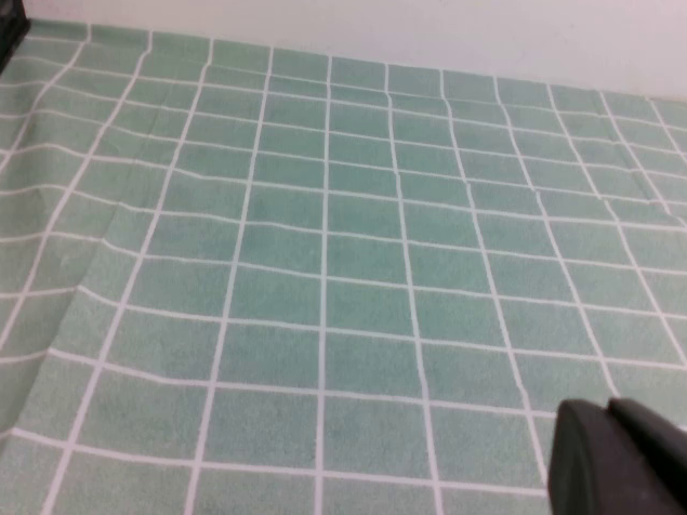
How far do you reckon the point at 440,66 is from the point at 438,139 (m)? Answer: 0.099
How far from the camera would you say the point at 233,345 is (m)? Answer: 0.286
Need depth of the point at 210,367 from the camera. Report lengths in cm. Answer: 27.5
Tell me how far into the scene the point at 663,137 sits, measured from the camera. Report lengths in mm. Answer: 504
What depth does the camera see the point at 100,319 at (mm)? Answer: 282
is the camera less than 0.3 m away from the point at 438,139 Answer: No.
